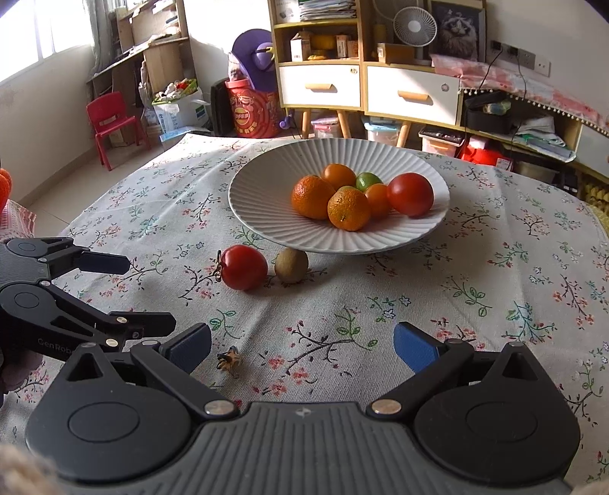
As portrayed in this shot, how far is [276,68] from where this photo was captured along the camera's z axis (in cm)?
101.4

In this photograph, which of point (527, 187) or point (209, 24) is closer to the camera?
point (527, 187)

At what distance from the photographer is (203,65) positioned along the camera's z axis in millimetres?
1400

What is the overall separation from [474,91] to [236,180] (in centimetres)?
98.8

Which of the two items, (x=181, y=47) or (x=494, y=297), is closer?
(x=494, y=297)

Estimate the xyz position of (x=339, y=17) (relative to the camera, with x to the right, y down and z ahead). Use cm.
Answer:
(13.9, -89.8, 76.1)

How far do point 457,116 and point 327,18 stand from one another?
616 mm

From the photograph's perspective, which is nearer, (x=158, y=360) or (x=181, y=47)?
(x=158, y=360)

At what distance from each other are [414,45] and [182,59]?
1.444 m

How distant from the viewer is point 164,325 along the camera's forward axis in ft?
0.573

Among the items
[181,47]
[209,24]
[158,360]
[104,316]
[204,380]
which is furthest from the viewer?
[181,47]

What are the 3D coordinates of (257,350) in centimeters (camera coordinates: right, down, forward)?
(-2.9, 6.1, 18.0)

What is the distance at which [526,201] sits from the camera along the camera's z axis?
26.7 cm

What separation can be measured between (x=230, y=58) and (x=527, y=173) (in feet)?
4.809

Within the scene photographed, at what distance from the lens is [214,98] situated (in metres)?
1.198

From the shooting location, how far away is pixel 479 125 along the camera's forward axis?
81.2cm

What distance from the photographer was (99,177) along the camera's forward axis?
138.5cm

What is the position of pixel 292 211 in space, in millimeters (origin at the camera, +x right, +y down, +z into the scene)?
(-9, -44, 265)

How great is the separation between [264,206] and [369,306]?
0.430ft

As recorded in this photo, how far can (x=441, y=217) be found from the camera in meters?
0.200

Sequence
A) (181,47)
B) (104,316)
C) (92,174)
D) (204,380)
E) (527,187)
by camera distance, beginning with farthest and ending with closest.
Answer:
(92,174) > (181,47) > (527,187) > (204,380) > (104,316)

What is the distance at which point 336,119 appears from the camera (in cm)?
112.3

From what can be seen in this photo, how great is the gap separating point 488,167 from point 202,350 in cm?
41.0
